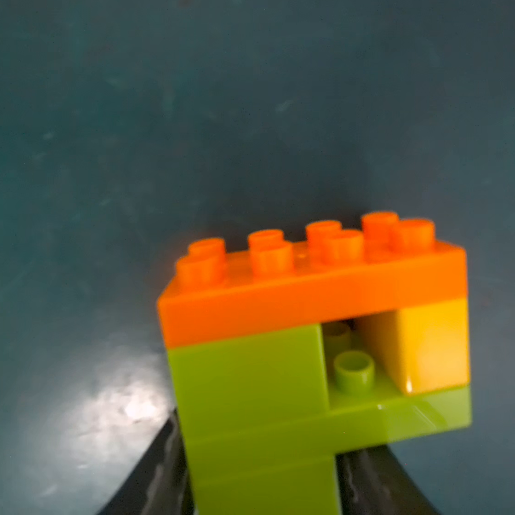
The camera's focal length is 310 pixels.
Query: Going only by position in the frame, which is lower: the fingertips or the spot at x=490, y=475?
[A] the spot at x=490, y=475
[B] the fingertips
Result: A
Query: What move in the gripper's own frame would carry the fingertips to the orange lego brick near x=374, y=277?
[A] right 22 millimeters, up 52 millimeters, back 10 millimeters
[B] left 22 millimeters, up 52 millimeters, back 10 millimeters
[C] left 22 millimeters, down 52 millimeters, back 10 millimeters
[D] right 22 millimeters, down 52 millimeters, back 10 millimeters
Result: A
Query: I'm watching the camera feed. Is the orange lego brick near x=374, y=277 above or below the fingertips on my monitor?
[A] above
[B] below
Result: A
